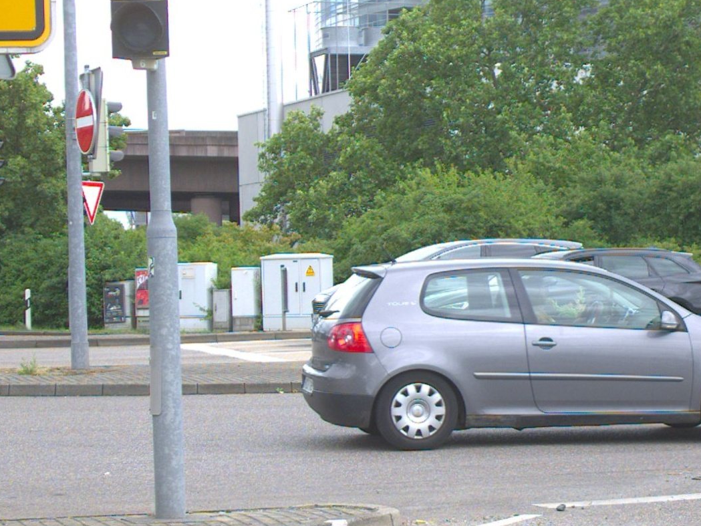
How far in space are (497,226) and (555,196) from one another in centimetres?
207

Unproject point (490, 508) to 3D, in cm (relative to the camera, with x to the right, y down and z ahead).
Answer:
(85, 148, 1389)

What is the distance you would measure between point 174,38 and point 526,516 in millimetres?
3680

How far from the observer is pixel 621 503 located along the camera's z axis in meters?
14.2

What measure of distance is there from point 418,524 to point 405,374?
435 centimetres

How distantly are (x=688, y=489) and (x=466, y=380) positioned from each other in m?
2.85

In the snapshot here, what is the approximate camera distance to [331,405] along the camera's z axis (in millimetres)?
17349

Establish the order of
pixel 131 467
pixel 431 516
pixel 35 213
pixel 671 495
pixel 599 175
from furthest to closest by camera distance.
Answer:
pixel 35 213 > pixel 599 175 > pixel 131 467 > pixel 671 495 > pixel 431 516

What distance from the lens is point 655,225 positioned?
54591 mm

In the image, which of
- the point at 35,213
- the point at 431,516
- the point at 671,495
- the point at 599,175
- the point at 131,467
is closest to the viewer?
the point at 431,516

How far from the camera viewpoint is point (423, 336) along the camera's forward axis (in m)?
17.4

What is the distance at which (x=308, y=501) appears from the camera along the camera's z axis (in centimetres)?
1437

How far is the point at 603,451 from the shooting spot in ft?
57.3

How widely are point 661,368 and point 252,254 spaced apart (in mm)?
36812

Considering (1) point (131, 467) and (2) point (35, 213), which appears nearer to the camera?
(1) point (131, 467)

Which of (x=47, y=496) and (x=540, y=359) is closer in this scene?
(x=47, y=496)

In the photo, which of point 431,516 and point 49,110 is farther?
point 49,110

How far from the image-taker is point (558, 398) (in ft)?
57.1

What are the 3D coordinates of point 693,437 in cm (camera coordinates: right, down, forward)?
(262, 132, 1750)

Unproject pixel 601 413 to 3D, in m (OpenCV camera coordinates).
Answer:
(1.92, 1.14, 17.47)

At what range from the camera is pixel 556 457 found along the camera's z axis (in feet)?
55.9

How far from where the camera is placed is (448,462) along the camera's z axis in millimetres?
16766

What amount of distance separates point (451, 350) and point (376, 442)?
89 centimetres
